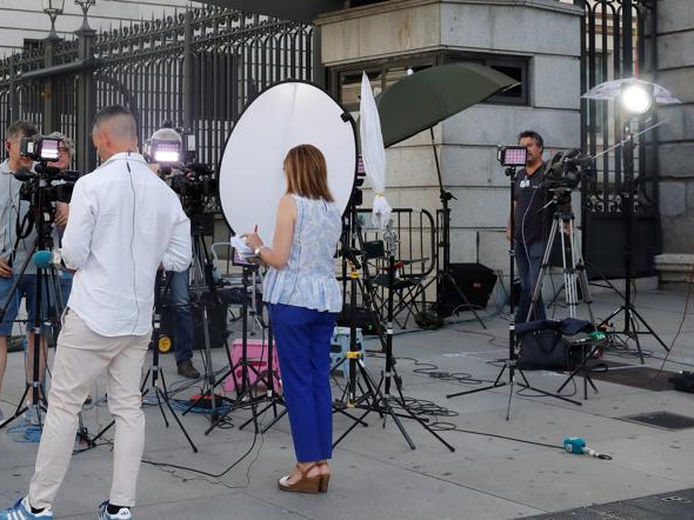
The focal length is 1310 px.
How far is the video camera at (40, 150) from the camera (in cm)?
738.7
